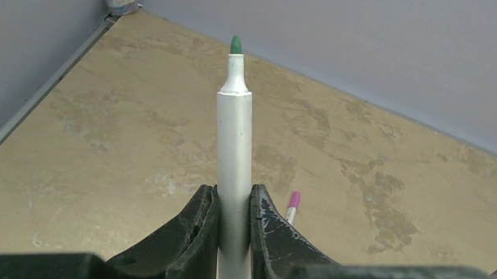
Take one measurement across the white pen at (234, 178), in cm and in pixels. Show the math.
Physical size ~ 1.2 cm
Opposite edges: (217, 178), (251, 178)
Size in pixels = 251 - 217 = 34 px
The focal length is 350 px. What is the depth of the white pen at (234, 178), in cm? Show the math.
Distance = focal length * physical size / size in pixels = 350 * 1.2 / 34 = 12.4 cm
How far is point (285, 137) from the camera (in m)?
0.613
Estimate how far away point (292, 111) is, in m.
0.659
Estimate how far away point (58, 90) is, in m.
0.526
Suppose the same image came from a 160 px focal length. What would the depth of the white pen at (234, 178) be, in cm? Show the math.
Distance = focal length * physical size / size in pixels = 160 * 1.2 / 34 = 5.6 cm
